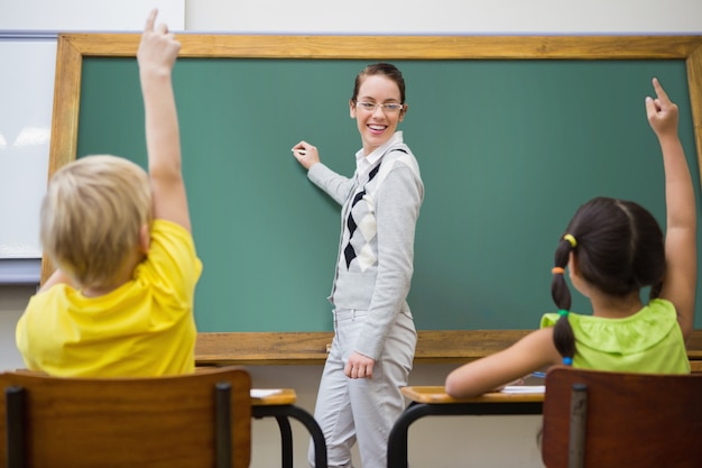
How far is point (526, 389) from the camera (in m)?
1.896
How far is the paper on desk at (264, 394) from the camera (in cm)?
175.2
